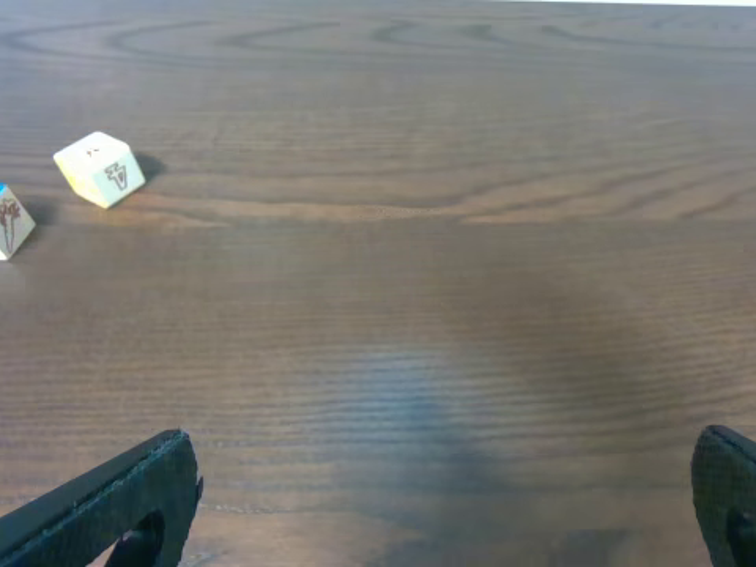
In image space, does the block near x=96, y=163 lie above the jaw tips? yes
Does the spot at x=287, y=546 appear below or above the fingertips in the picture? below
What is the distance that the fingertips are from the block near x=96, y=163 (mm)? 299
